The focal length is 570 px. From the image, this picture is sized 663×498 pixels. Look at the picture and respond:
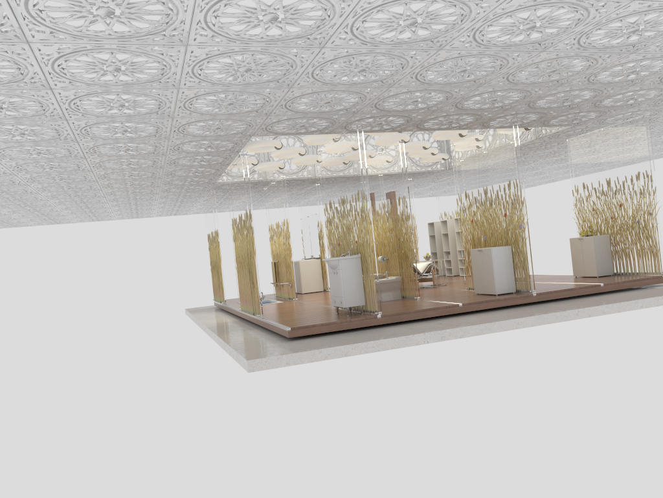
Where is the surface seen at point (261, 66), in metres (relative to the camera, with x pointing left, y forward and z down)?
(0.69, 5.72, -1.82)

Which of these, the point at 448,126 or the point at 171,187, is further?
the point at 171,187

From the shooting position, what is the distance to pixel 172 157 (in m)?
9.76

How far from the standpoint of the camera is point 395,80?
6.64m

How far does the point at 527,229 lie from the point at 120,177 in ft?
25.1

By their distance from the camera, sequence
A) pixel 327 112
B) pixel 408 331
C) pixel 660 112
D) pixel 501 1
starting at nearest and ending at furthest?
1. pixel 501 1
2. pixel 408 331
3. pixel 327 112
4. pixel 660 112

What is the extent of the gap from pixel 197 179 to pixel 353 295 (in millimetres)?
5914

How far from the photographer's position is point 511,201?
28.6 ft

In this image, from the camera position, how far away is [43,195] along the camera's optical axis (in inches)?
493

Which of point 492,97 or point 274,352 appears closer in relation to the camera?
point 274,352

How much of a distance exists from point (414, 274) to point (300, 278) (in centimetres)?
491

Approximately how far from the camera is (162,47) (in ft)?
16.2

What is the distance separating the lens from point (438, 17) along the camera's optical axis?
4906mm

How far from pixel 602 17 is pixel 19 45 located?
16.7 ft

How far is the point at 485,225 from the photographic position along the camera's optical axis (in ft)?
31.0

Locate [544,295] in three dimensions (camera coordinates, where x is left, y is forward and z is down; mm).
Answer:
(-3139, 8474, 683)

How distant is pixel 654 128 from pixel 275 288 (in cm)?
878

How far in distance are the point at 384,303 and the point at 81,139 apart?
515cm

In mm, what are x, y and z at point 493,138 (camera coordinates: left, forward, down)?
(-2538, 9022, -1735)

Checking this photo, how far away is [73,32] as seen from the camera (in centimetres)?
448

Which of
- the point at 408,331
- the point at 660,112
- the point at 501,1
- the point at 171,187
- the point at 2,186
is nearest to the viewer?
the point at 501,1

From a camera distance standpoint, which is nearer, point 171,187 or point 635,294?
point 635,294

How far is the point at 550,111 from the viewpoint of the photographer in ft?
30.2
